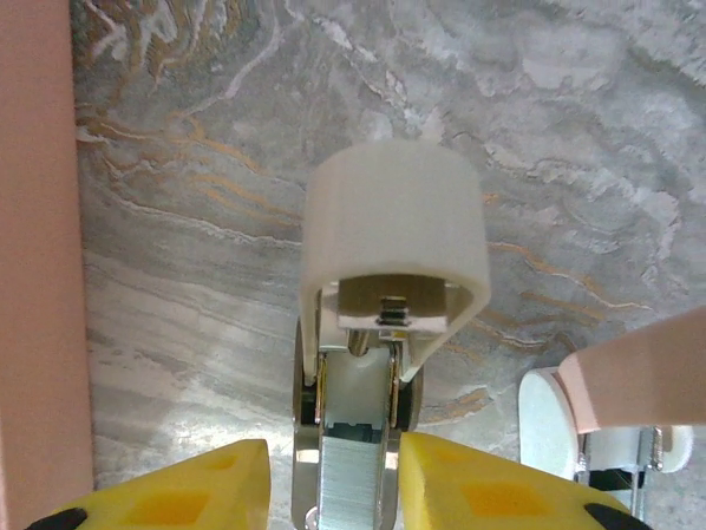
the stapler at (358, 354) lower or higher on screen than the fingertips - Higher.
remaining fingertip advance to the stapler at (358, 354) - 1 centimetre.
